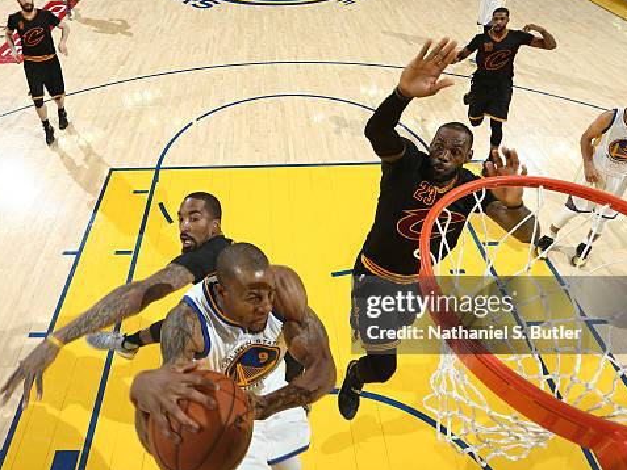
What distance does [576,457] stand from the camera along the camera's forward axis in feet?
11.3

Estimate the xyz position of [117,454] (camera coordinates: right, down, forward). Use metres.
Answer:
(-1.31, 1.47, 3.29)

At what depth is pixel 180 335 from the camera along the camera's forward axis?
219 cm

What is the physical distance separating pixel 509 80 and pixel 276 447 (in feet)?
16.2

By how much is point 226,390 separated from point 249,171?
4349mm

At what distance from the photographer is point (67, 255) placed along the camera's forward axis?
4.77 meters

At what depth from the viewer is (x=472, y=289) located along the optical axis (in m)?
4.50

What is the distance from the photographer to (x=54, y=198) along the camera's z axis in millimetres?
5481

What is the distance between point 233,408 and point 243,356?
533 millimetres

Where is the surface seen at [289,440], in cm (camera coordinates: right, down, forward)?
(-13, 108, 264)

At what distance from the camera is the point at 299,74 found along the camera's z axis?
27.3 feet

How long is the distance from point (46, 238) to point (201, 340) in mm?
3536

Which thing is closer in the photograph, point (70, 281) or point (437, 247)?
point (437, 247)

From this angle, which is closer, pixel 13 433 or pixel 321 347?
pixel 321 347

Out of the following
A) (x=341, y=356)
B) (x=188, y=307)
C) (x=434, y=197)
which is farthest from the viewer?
(x=341, y=356)

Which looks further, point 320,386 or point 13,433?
point 13,433

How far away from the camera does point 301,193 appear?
564 centimetres

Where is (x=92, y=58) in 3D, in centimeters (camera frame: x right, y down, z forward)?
(-397, -318, 871)

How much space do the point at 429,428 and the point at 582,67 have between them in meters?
7.68

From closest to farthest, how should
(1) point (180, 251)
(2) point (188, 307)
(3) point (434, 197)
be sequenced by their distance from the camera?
(2) point (188, 307) < (3) point (434, 197) < (1) point (180, 251)

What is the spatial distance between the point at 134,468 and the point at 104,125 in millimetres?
5046

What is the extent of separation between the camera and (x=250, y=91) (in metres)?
7.77

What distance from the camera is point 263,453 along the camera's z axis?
2.55 m
